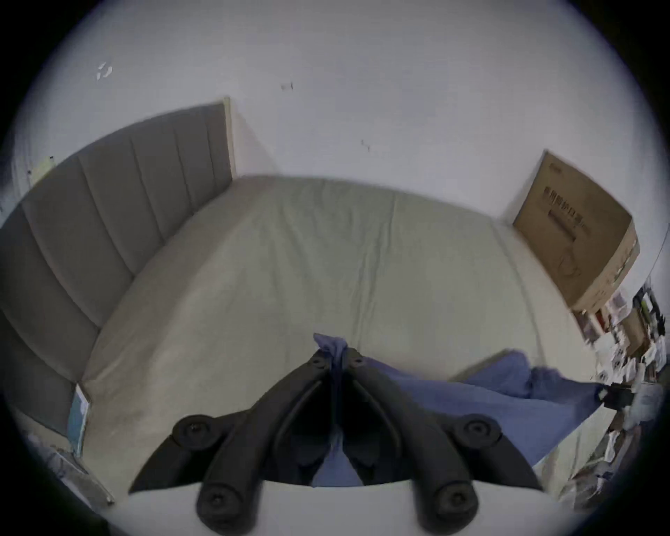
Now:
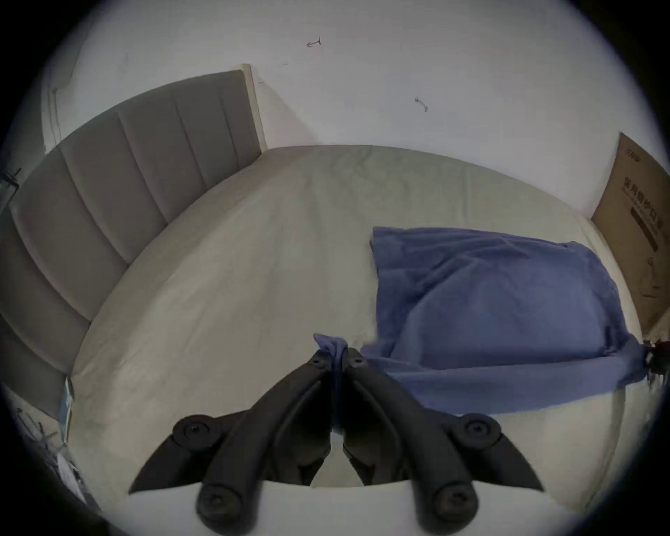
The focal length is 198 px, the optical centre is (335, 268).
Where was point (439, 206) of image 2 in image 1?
[373, 230]
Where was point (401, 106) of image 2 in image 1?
[350, 147]
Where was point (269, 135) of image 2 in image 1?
[239, 164]
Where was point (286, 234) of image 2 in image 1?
[276, 251]
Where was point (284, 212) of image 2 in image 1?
[270, 236]
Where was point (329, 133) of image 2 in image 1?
[291, 165]
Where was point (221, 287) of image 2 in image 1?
[238, 286]
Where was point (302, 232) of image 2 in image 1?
[286, 250]
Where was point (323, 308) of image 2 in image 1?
[309, 293]
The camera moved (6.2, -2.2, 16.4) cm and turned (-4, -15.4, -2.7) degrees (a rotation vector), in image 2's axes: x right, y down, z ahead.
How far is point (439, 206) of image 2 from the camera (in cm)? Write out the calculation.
Match in image 1: (373, 230)
Lens distortion: too large to triangulate
Estimated depth: about 31.7 cm
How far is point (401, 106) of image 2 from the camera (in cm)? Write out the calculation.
Match in image 1: (350, 147)
Lens distortion: too large to triangulate
Estimated depth: about 47.5 cm
